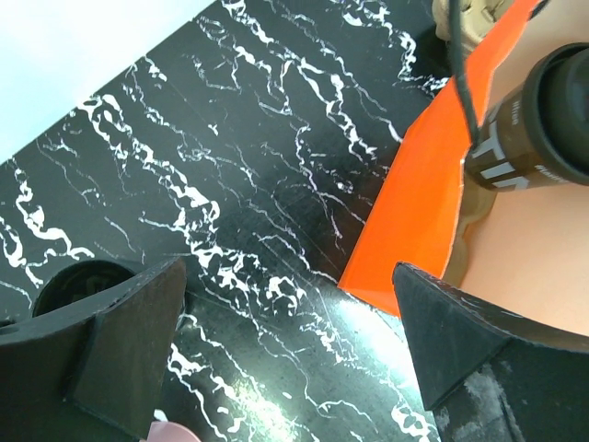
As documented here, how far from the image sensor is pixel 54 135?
0.419 metres

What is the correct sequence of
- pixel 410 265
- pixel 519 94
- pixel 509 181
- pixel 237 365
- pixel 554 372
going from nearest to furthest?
pixel 554 372 < pixel 410 265 < pixel 519 94 < pixel 509 181 < pixel 237 365

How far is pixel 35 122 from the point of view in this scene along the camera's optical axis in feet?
1.321

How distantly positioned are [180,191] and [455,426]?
374 millimetres

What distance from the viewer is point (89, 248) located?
15.75 inches

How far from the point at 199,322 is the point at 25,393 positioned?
34.5 cm

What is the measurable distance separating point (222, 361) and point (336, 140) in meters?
0.282

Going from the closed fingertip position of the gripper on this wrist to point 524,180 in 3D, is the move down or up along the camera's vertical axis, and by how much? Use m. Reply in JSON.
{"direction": "up", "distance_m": 0.050}

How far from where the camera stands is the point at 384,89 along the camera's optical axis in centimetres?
44.0

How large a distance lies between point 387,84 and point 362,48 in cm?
5.7

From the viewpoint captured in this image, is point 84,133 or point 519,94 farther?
point 84,133

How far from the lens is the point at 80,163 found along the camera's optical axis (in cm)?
41.5

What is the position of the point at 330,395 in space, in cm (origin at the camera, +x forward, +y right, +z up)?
(38.3, 3.8, -18.4)

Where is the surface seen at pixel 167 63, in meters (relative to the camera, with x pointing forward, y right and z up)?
(0.437, -0.158, 0.197)

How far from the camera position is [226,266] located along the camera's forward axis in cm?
40.1

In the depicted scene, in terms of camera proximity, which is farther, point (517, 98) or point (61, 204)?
point (61, 204)

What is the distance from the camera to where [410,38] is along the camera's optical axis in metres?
0.452

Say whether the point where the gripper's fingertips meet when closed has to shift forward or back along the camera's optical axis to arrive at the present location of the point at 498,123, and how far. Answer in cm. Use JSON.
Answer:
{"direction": "forward", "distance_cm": 9.1}

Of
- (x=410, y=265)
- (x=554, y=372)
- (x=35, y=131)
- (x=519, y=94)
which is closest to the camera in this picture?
(x=554, y=372)

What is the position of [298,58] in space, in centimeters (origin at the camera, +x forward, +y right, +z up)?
(44.3, 0.4, 20.6)

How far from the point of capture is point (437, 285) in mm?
115

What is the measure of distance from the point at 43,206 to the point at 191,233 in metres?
0.173

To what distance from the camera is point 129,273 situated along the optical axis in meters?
0.319

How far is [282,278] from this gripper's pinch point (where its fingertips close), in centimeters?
25.6

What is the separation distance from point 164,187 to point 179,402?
23.6cm

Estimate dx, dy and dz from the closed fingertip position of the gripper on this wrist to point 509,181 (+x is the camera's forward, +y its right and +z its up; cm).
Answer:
(10.8, 15.6, 5.0)

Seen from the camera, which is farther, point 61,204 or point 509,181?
point 61,204
